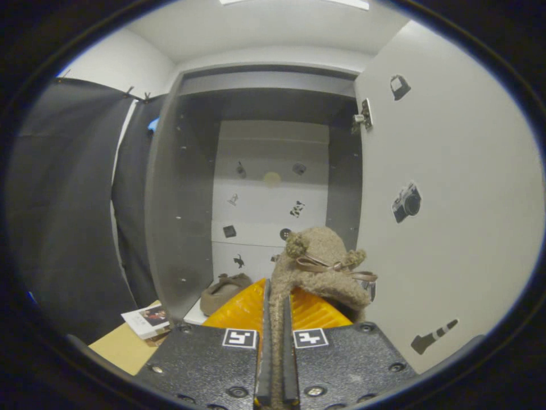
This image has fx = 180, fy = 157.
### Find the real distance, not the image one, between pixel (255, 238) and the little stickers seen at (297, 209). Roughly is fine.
Approximately 0.16 meters.

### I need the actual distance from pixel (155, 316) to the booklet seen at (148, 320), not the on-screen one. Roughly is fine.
~0.04 meters

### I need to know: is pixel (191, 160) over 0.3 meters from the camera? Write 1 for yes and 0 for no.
1

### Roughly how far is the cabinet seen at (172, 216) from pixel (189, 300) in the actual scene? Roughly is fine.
It's about 0.24 meters.

